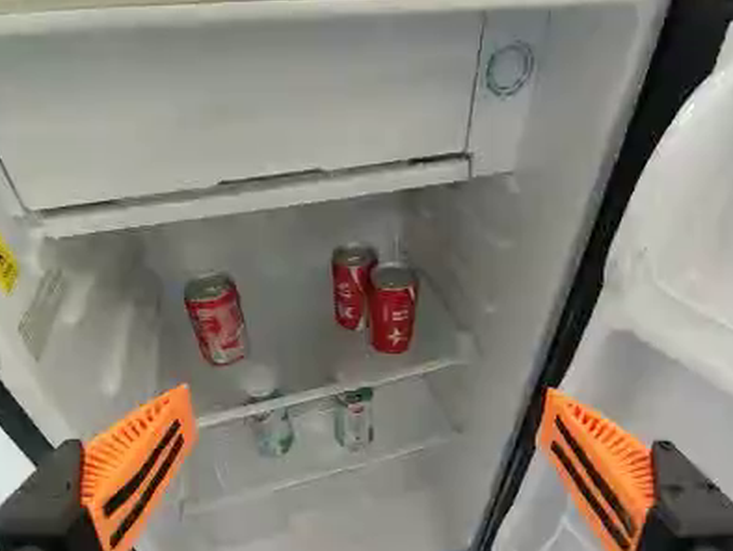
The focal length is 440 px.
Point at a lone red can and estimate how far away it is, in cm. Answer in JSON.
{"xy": [216, 319], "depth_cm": 49.5}
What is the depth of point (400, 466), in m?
0.747
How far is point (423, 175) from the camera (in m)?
0.381
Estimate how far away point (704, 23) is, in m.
0.233
